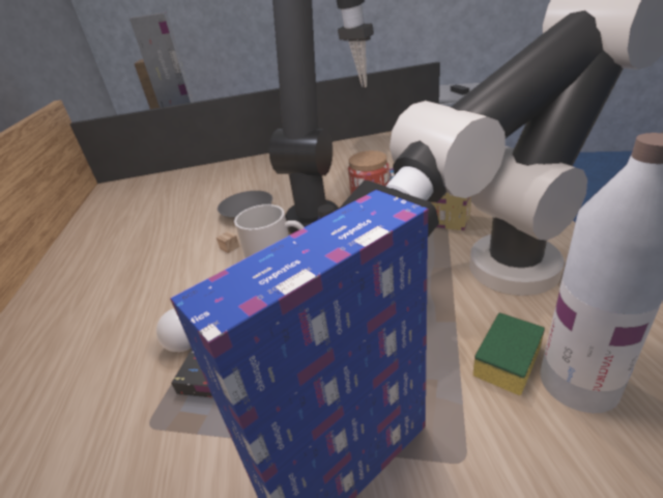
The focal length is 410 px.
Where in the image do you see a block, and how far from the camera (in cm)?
(228, 242), 85.2 cm

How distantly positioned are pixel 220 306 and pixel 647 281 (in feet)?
1.221

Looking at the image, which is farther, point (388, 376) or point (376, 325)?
point (388, 376)

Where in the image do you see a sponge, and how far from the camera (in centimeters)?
(509, 353), 51.3 centimeters

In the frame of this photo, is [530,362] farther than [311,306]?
Yes

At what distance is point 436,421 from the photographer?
0.491 m

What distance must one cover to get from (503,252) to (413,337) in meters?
0.341

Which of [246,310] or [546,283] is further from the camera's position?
[546,283]

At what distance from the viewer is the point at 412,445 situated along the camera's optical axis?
470 millimetres

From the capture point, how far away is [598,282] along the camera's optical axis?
0.390 m

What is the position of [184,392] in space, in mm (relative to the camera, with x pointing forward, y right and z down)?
(564, -202, 197)

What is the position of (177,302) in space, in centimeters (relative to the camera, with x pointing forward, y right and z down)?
(26.4, -9.9, 3.4)

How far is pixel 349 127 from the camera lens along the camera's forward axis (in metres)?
1.345

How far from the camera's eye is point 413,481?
43.8 cm

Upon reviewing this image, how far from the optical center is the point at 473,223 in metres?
0.844

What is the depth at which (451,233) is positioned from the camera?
32.38 inches

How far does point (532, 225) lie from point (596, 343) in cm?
19.6

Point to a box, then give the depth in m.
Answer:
[319,349], 0.299 m

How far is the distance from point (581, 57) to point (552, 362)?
0.383 metres

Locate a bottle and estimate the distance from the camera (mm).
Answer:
(609, 286), 384 mm

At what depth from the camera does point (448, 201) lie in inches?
31.69
